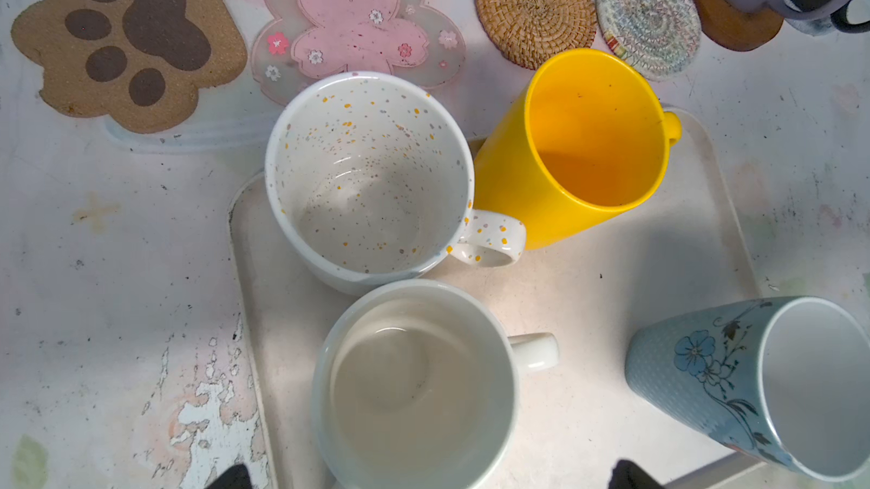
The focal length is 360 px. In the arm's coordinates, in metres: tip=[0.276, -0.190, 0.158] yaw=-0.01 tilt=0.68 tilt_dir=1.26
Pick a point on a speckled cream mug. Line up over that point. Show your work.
Speckled cream mug: at (368, 157)
Going straight down, the gripper lands at: (380, 384)
Gap right in the image ~ -0.013 m
Gap up in the image ~ 0.132 m
Image right, in the arm's axes = (cos(yaw), sin(yaw)) = (cos(-0.01), sin(-0.01)) = (1.000, -0.010)
Image up, in the arm's axes = (-sin(yaw), cos(yaw)) = (0.010, 1.000)
Move = gap right * image right + gap up * image up = -0.013 * (1.000, -0.010) + 0.132 * (0.010, 1.000) = (-0.012, 0.132) m
Goal = tip + move = (0.276, -0.190) + (-0.012, 0.132) = (0.264, -0.058) m
Distance to move = sqrt((-0.012)**2 + 0.132**2) = 0.133 m
Lined up before the move (within 0.02 m)? 0.133 >= 0.02, so no
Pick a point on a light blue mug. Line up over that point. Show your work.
Light blue mug: at (729, 349)
Going straight down, the gripper lands at: (380, 384)
Gap right in the image ~ 0.174 m
Gap up in the image ~ 0.022 m
Image right, in the arm's axes = (cos(yaw), sin(yaw)) = (cos(-0.01), sin(-0.01)) = (1.000, -0.010)
Image up, in the arm's axes = (-sin(yaw), cos(yaw)) = (0.010, 1.000)
Move = gap right * image right + gap up * image up = 0.174 * (1.000, -0.010) + 0.022 * (0.010, 1.000) = (0.174, 0.020) m
Goal = tip + move = (0.276, -0.190) + (0.174, 0.020) = (0.450, -0.170) m
Distance to move = sqrt(0.174**2 + 0.020**2) = 0.175 m
Lined up before the move (within 0.02 m)? 0.175 >= 0.02, so no
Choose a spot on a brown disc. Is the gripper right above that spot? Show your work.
Brown disc: at (534, 4)
Going straight down, the gripper lands at: (380, 384)
Gap right in the image ~ 0.119 m
Gap up in the image ~ 0.278 m
Image right, in the arm's axes = (cos(yaw), sin(yaw)) = (cos(-0.01), sin(-0.01)) = (1.000, -0.010)
Image up, in the arm's axes = (-sin(yaw), cos(yaw)) = (0.010, 1.000)
Move = gap right * image right + gap up * image up = 0.119 * (1.000, -0.010) + 0.278 * (0.010, 1.000) = (0.122, 0.277) m
Goal = tip + move = (0.276, -0.190) + (0.122, 0.277) = (0.398, 0.087) m
Distance to move = sqrt(0.122**2 + 0.277**2) = 0.303 m
Lined up (within 0.02 m)? 0.303 >= 0.02, so no
